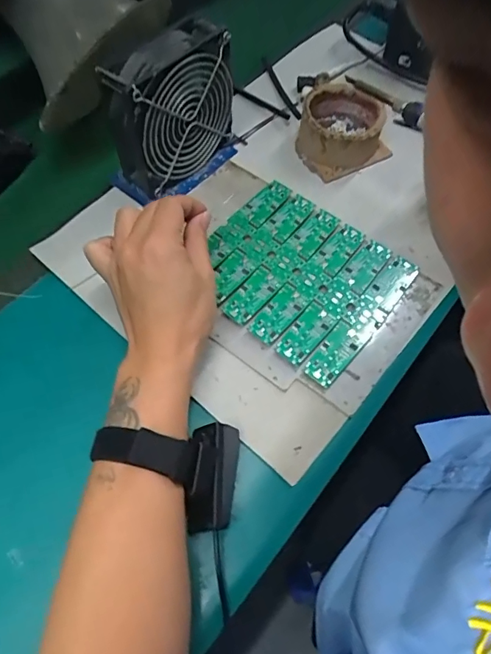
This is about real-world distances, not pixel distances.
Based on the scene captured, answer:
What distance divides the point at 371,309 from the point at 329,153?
17.9cm

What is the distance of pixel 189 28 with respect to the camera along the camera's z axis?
0.420 metres

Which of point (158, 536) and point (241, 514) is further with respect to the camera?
point (241, 514)

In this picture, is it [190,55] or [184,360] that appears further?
[190,55]

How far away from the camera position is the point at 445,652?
195 mm

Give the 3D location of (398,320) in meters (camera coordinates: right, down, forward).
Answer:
(0.133, -0.006, 0.402)

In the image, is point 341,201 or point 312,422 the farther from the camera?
point 341,201

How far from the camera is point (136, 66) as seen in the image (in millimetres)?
384

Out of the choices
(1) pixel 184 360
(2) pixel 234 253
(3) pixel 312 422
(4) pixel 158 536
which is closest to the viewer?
(4) pixel 158 536

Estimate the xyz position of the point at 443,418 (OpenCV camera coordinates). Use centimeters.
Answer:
(21.4, 9.8, 50.1)

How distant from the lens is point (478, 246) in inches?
3.40

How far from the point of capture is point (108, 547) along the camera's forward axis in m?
0.260

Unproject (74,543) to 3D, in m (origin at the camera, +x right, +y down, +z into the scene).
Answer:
(-0.098, 0.124, 0.265)

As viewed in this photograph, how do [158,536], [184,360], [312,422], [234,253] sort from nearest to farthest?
[158,536] → [184,360] → [312,422] → [234,253]

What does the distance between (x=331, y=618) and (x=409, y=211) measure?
39.7 cm

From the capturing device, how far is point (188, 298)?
327 millimetres

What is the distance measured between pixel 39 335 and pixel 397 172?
1.261 feet

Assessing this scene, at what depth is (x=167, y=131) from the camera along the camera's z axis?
1.373ft

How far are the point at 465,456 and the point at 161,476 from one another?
272mm

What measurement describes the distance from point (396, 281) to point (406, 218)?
0.082 metres

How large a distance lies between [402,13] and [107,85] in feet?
1.235

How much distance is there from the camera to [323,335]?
38.9 centimetres

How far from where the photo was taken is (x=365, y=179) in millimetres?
486
